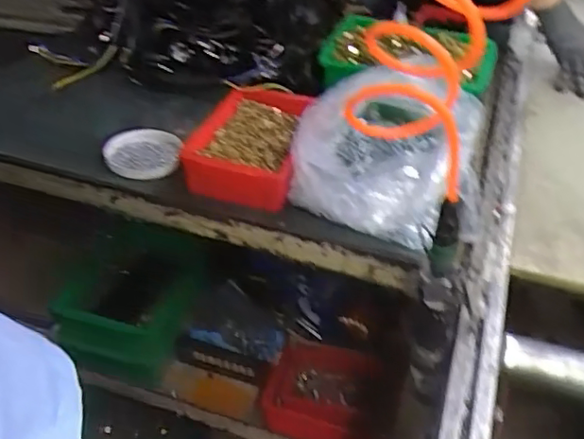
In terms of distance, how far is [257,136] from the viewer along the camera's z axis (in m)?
0.796

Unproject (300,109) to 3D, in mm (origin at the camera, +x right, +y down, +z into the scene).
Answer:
(11, -148, 812)

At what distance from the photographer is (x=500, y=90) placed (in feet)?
3.321

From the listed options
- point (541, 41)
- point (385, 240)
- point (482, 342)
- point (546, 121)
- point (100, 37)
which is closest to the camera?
point (482, 342)

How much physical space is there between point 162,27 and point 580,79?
68.9cm

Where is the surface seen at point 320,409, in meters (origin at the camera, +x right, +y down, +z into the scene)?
(0.043, 0.285, 0.908)

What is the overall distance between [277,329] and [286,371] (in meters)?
0.093

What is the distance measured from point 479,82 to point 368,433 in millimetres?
533

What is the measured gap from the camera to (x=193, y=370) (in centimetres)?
103.8

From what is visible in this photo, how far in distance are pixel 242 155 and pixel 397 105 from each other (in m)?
0.201

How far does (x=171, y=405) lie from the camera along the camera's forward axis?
981 mm

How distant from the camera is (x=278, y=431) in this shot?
36.41 inches

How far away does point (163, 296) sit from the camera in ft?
3.485

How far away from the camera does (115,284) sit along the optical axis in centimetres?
105.8

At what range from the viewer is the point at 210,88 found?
881 mm

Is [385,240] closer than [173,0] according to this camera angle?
Yes

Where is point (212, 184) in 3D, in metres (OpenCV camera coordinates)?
(-0.096, -0.042, 0.724)

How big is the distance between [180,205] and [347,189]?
0.201 metres

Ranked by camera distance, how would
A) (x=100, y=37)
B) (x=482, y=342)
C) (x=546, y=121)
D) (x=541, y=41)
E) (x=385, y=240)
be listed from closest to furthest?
(x=482, y=342) < (x=385, y=240) < (x=546, y=121) < (x=100, y=37) < (x=541, y=41)

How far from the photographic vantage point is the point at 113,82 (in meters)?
0.904

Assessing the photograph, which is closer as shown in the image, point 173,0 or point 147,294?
point 173,0

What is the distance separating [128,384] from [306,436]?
30.5 centimetres
